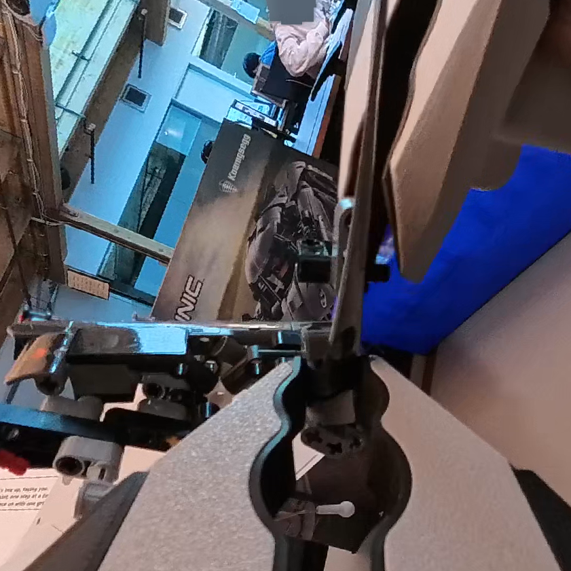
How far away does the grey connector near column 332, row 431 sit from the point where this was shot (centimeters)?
Roughly 13.9 centimeters

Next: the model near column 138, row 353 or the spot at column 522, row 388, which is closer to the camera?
The model near column 138, row 353

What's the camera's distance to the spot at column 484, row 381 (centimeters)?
Roughly 42.4 centimeters

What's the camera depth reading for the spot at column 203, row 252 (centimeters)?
Roughly 57.7 centimeters

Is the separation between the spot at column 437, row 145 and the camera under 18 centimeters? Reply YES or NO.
YES

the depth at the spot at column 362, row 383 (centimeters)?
Roughly 12.0 centimeters

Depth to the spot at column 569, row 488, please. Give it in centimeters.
Roughly 28.5 centimeters

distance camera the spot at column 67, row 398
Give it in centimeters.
Roughly 14.9 centimeters

